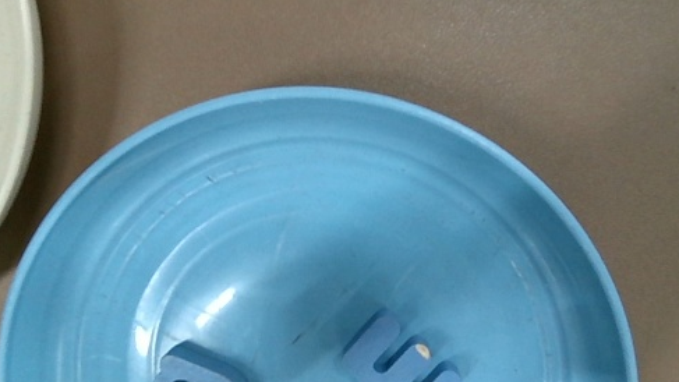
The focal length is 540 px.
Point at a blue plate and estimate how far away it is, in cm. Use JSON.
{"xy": [261, 220], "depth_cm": 18.0}
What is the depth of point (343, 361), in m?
0.182
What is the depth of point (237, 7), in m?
0.175
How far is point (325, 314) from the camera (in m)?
0.184
